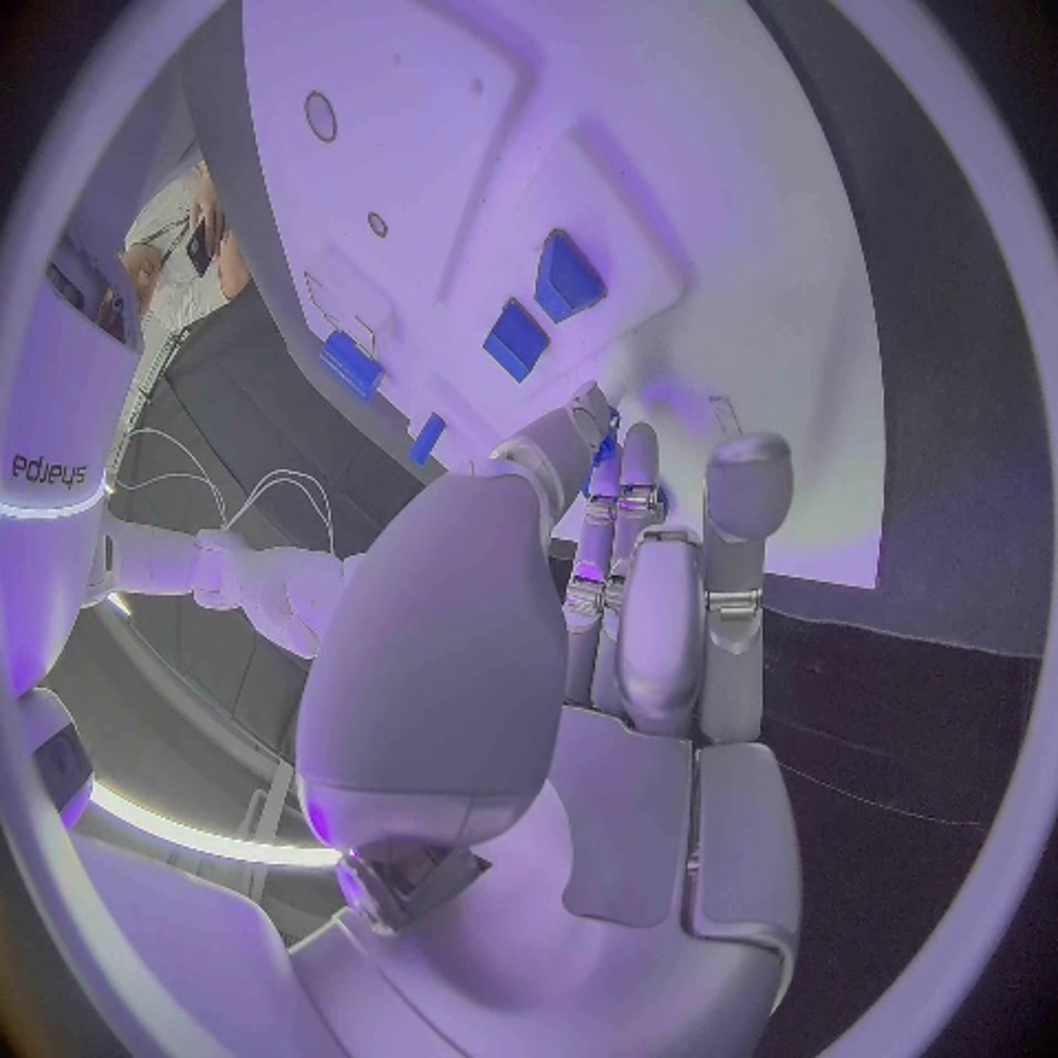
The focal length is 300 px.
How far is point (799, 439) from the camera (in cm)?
8.7
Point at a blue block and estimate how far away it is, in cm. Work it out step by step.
Location: (567, 285)
Edges: (543, 255), (583, 308)
Size in pixels = sqrt((583 - 543)^2 + (308 - 255)^2) = 66 px
Physical size ≈ 1.8 cm
Depth = focal length * physical size / size in pixels = 300 * 1.8 / 66 = 8.2 cm
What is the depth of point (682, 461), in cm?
13.8
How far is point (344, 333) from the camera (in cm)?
22.9
